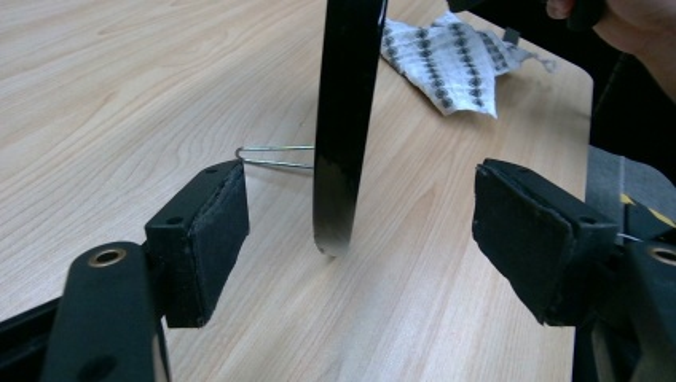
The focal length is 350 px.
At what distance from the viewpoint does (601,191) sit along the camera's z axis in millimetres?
1332

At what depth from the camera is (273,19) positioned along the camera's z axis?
13.87 inches

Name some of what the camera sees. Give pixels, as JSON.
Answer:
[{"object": "thin wire stand", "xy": [275, 156]}]

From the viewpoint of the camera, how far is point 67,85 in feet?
0.800

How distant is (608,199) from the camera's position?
4.300 feet

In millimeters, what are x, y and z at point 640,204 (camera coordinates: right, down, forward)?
(1162, 51, 1320)

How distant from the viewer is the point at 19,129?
0.706 feet

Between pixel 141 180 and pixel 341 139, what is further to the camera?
pixel 141 180

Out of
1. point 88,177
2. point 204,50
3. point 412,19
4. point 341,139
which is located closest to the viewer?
point 341,139

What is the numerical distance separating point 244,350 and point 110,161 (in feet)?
0.476

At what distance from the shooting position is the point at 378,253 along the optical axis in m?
0.223

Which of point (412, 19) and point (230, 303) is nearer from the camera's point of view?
point (230, 303)

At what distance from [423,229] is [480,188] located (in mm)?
145

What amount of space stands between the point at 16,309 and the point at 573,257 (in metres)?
0.223

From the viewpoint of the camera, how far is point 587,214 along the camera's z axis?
7.3cm

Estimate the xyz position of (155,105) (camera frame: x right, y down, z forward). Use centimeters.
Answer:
(-13.3, -6.3, 25.2)

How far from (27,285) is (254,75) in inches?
8.22

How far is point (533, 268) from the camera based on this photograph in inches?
3.17
